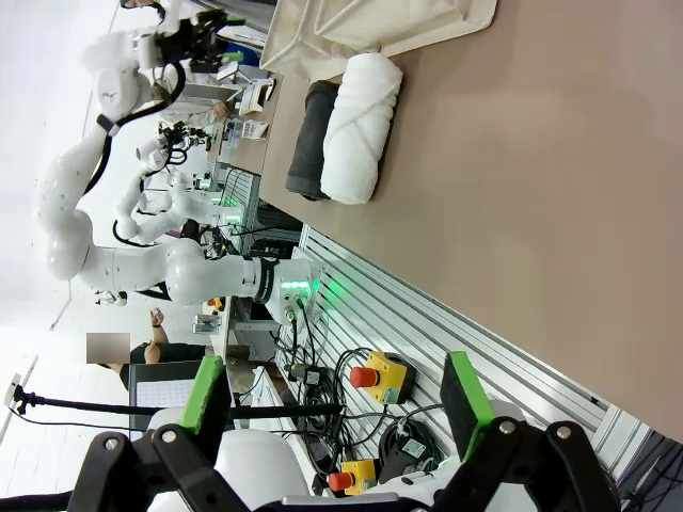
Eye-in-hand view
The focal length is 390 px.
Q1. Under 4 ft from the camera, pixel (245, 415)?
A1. Yes.

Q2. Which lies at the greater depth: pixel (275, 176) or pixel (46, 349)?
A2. Pixel (46, 349) is the more distant one.

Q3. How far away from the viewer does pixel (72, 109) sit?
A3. I'd say 14.4 ft.

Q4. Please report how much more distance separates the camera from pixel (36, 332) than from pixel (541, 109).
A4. Pixel (36, 332) is farther by 12.4 ft.

